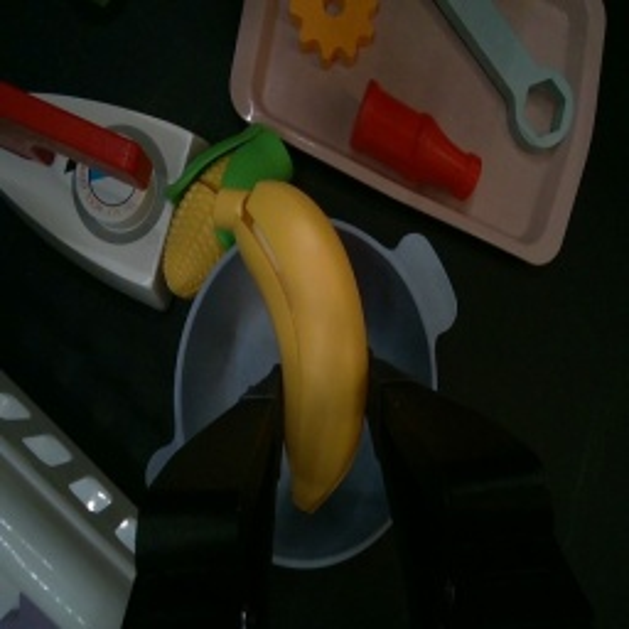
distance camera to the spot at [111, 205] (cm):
19.7
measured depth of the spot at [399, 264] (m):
0.193
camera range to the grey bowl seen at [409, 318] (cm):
20.0
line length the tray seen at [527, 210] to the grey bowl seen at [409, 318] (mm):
124
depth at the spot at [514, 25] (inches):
10.3
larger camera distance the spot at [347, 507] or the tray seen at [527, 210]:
tray seen at [527, 210]
